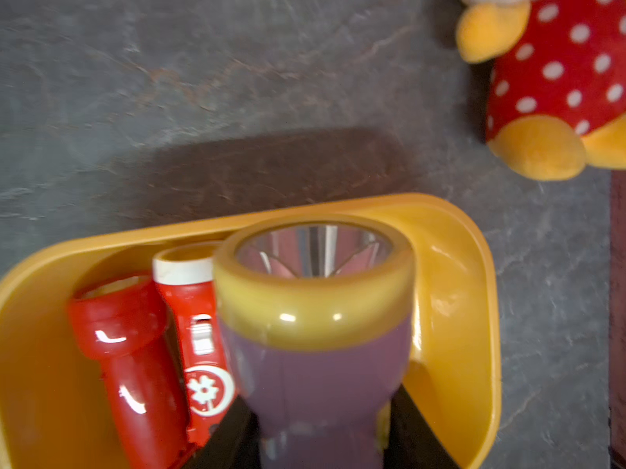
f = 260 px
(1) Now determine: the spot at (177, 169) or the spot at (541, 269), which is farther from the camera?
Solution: spot at (541, 269)
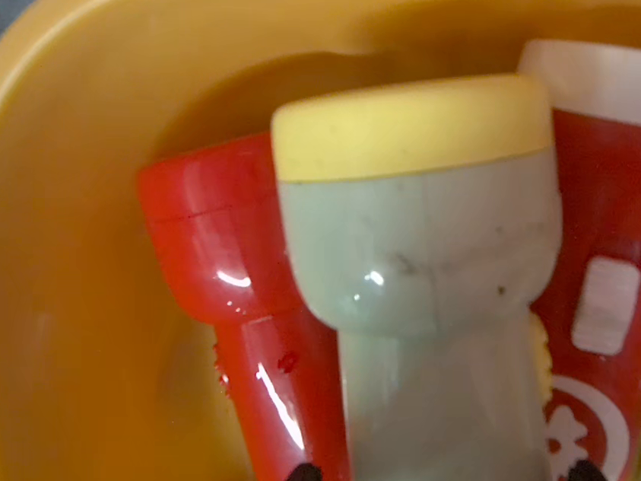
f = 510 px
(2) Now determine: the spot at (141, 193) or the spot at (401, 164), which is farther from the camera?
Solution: spot at (141, 193)
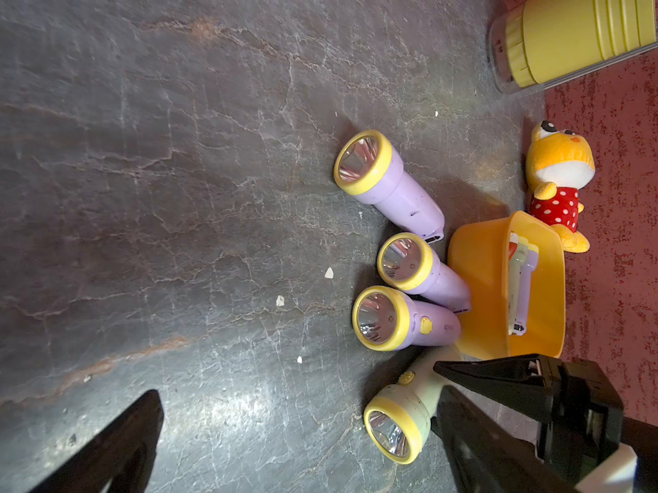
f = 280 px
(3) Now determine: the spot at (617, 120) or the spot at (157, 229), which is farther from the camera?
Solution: spot at (617, 120)
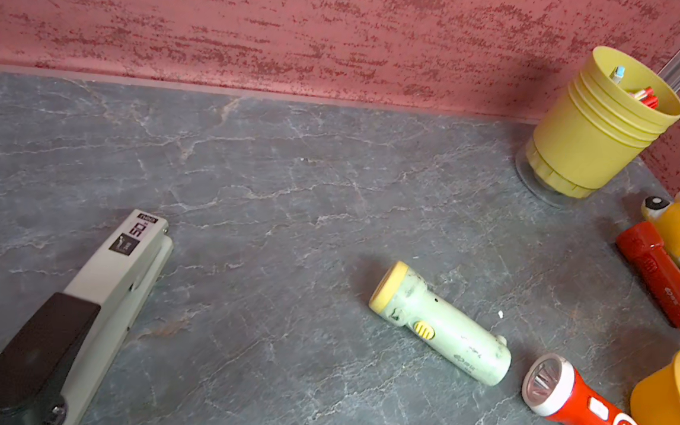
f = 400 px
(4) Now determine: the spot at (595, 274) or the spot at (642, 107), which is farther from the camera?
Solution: spot at (595, 274)
